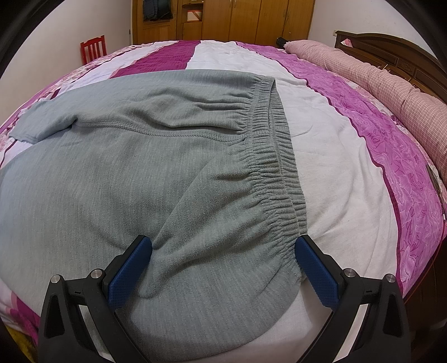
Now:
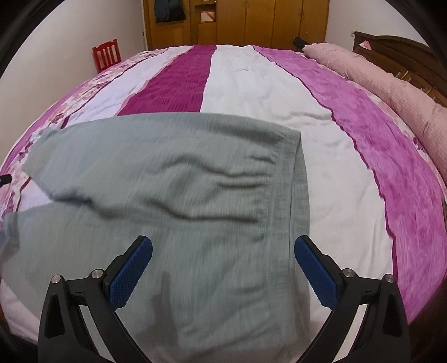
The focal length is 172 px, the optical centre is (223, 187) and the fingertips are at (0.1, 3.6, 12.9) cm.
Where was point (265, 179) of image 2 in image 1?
[243, 104]
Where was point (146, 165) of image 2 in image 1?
[132, 96]
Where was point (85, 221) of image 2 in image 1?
[64, 144]
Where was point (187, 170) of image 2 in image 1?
[169, 97]
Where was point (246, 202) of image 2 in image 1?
[225, 116]
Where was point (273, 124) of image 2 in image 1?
[249, 73]
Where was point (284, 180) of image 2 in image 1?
[261, 105]
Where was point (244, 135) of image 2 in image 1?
[223, 82]
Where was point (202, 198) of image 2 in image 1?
[182, 114]
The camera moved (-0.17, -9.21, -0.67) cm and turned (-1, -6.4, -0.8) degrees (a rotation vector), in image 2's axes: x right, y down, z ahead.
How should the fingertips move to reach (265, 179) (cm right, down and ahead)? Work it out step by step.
Same point in image 1: (243, 104)
Lens distortion: too large to triangulate
Depth by eye ≈ 19.1 cm
Right of the camera = (x - centre x) * depth / focal length = (265 - 223) * 19.1 / 172 = 4.7 cm
Down from the camera = (y - centre y) * depth / focal length = (179 - 187) * 19.1 / 172 = -0.9 cm
From the fingertips = (right, down, depth) - fingertips = (4.7, -0.9, 19.1) - (0.1, 3.6, 12.9) = (4.6, -4.5, 6.2) cm
Between the fingers? no
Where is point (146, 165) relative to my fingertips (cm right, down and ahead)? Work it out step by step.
Same point in image 1: (132, 96)
Lens distortion: too large to triangulate
Depth by eye ≈ 18.7 cm
Right of the camera ≈ -9.0 cm
Down from the camera ≈ -2.6 cm
From the fingertips = (right, down, depth) - fingertips = (-9.0, -2.6, 18.7) - (0.1, 3.6, 12.9) = (-9.1, -6.2, 5.8) cm
Between the fingers? no
